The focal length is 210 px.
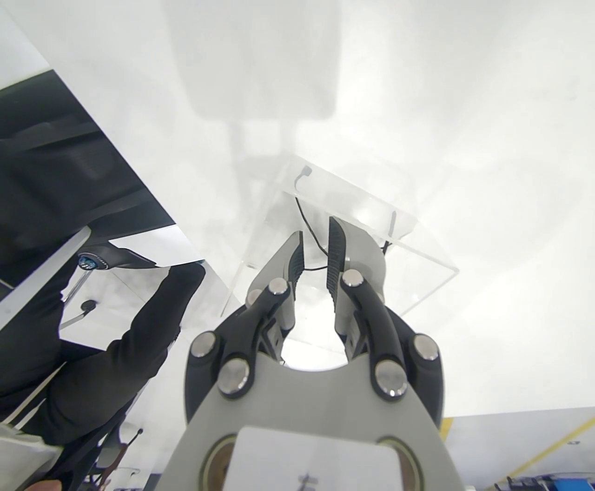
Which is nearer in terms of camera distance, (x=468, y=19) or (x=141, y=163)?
(x=468, y=19)

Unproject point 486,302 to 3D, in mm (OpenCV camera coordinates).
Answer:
(145, 62, 175)

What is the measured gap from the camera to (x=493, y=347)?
213mm

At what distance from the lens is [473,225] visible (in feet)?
0.435

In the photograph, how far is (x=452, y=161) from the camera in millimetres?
111

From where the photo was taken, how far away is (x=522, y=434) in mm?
2264

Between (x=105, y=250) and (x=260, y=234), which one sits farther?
(x=105, y=250)

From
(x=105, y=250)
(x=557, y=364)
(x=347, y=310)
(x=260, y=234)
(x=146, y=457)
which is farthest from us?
(x=146, y=457)

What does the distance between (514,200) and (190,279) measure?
37.30 inches

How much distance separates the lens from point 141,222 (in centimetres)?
49.7

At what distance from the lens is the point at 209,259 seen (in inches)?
5.93

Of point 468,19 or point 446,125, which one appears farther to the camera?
point 446,125

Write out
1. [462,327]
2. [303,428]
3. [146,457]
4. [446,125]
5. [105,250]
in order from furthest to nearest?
[146,457] → [105,250] → [462,327] → [446,125] → [303,428]

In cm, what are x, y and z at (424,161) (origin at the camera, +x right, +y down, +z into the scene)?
(5.9, -3.7, 11.1)

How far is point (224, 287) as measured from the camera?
1.142m

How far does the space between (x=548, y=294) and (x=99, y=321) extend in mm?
1954

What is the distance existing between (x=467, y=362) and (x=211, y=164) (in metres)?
0.313

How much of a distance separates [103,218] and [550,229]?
741 mm

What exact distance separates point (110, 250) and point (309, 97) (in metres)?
0.699

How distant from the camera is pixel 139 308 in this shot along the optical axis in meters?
1.211

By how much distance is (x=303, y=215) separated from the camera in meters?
0.130

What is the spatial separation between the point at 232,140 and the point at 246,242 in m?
0.065

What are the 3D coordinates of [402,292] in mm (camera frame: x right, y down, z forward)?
(71, 51, 169)
